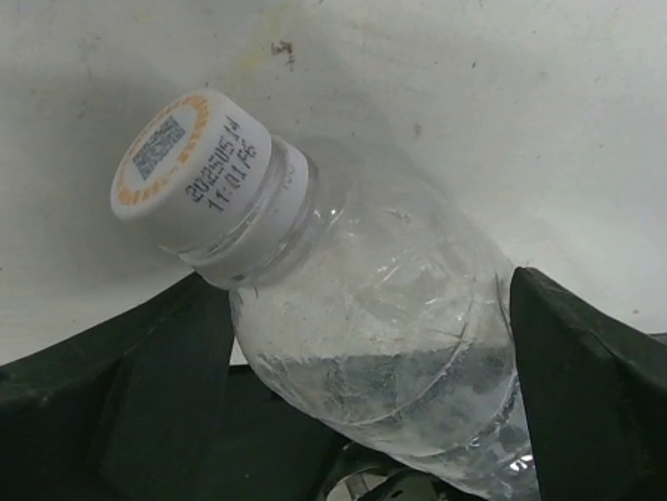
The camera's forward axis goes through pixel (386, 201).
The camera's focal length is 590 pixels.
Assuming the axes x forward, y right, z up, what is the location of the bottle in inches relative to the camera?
[5.0, -0.2, -0.8]
